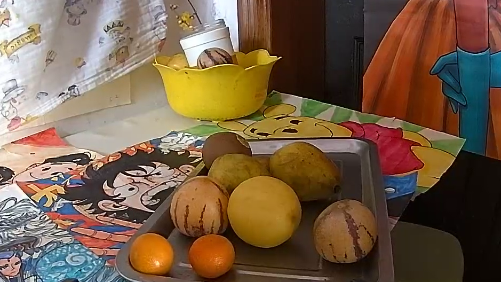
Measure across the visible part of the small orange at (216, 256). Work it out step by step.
True size: about 3.4 cm
Edge pixels: (188, 256), (234, 256)
Size in pixels = 234 - 188 = 46 px
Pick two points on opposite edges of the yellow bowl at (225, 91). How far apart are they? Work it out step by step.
True size: about 16.8 cm
Edge pixels: (165, 90), (267, 82)
Size in pixels = sqrt((267 - 165)^2 + (90 - 82)^2) = 102 px
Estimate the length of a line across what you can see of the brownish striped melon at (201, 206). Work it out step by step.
True size: about 4.8 cm
Edge pixels: (170, 206), (227, 206)
Size in pixels = 227 - 170 = 57 px
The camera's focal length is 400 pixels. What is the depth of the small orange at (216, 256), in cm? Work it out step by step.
Depth = focal length * true size / size in pixels = 400 * 3.4 / 46 = 29.6 cm
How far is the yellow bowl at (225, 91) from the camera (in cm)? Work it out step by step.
Depth = focal length * true size / size in pixels = 400 * 16.8 / 102 = 65.9 cm
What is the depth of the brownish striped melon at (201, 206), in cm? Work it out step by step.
Depth = focal length * true size / size in pixels = 400 * 4.8 / 57 = 33.7 cm
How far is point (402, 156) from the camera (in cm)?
49.6
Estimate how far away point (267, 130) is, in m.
0.614
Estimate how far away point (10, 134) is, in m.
0.554
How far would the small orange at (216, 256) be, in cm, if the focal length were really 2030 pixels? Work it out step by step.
Depth = focal length * true size / size in pixels = 2030 * 3.4 / 46 = 150.0 cm
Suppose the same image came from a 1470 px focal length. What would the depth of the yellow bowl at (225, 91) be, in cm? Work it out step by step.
Depth = focal length * true size / size in pixels = 1470 * 16.8 / 102 = 242.1 cm
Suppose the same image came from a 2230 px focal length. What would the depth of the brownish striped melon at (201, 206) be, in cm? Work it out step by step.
Depth = focal length * true size / size in pixels = 2230 * 4.8 / 57 = 187.8 cm
